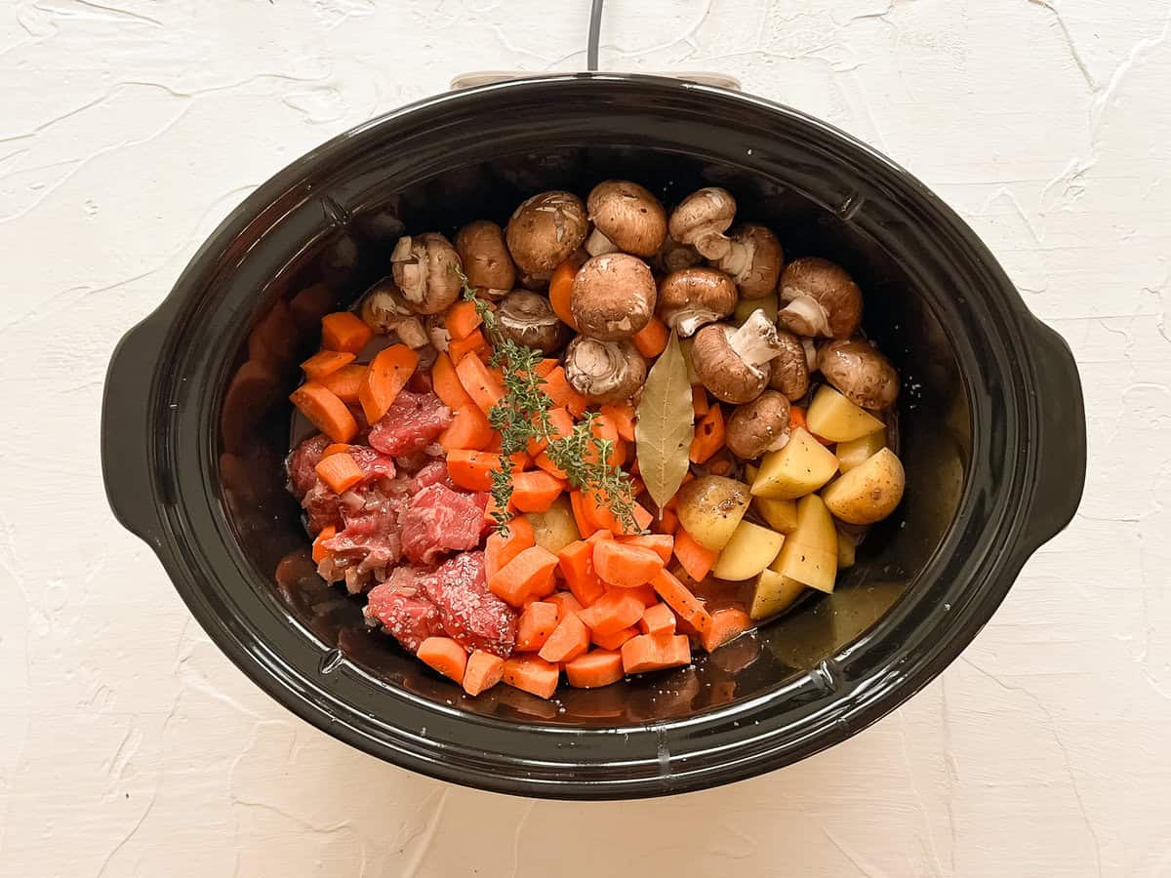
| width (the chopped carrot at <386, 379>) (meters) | 0.018 |
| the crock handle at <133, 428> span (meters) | 0.082 |
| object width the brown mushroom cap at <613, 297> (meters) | 0.040 |
